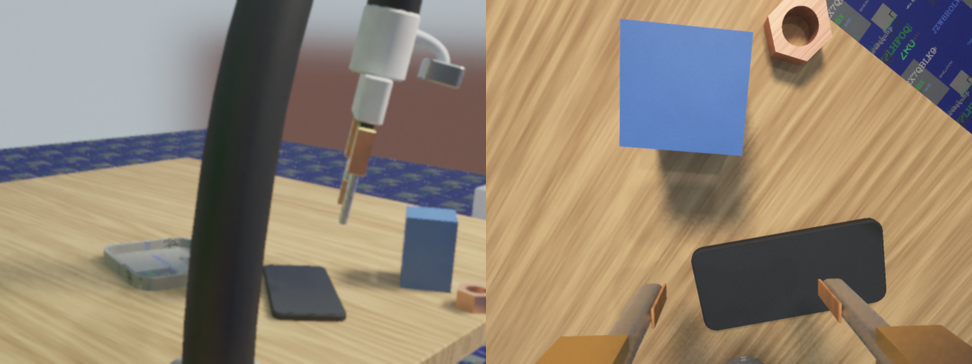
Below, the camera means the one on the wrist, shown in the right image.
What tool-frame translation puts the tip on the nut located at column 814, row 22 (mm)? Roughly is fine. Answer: Right 51 mm, up 165 mm, forward 46 mm.
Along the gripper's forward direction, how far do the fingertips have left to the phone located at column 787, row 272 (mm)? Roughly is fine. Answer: Approx. 82 mm.
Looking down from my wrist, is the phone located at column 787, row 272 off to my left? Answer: No.
